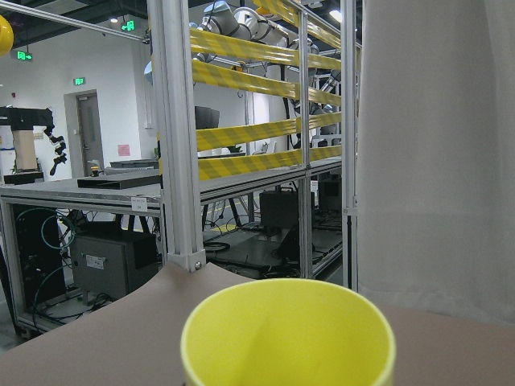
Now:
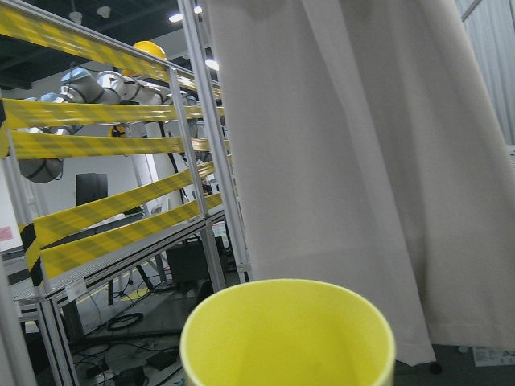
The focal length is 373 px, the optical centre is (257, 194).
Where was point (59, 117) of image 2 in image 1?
[201, 44]
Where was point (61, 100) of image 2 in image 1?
[201, 29]
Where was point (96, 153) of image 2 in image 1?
[225, 84]
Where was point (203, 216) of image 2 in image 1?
[305, 166]
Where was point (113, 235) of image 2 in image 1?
[227, 162]
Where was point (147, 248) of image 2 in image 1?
[252, 182]
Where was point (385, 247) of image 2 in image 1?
[506, 219]
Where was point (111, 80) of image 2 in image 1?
[246, 17]
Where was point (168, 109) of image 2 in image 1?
[292, 54]
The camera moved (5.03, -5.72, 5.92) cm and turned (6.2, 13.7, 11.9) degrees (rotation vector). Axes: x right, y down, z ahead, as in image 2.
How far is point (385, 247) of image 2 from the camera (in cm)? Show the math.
In image 1: (506, 219)
Lens distortion: small
Without the rotation = (506, 219) rotated by (-6.2, -13.7, -11.9) degrees = (398, 217)
Parallax in y = 217 - 247 = -30 px
Pixels from centre = 217 - 194 = 23 px
Depth = (focal length * move down - pixels from centre * move ahead) / parallax = (373 * (-5.72) - 23 * 5.92) / (-30) = (-2133.56 - 136.16) / (-30) = -2269.72 / (-30) = 75.7 cm
